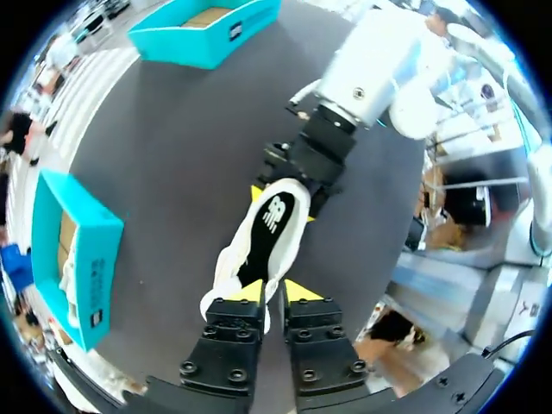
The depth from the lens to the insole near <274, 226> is 31.5 cm.
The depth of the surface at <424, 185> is 131.4 cm.
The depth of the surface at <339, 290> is 36.8 cm.
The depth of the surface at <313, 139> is 20.7 cm.
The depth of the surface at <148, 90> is 30.8 cm.
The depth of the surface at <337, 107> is 18.5 cm.
